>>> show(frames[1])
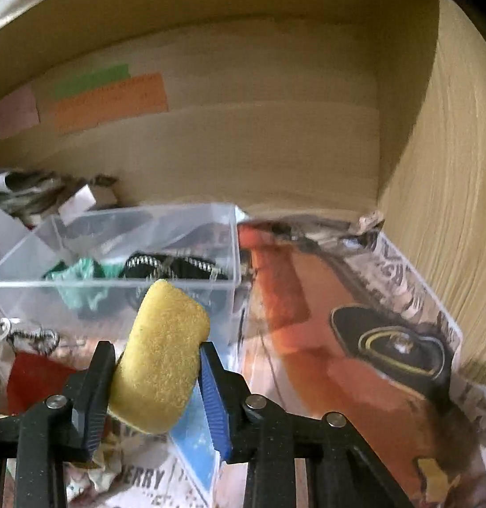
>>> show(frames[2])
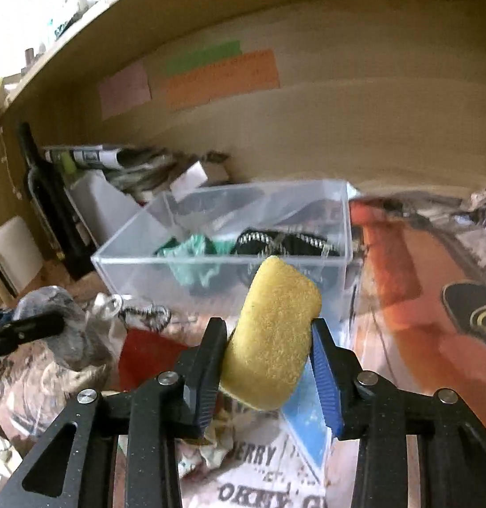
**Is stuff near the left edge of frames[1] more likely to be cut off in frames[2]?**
No

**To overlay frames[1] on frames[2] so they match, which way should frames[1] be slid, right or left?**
Right

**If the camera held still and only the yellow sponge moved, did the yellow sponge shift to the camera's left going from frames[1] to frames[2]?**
No

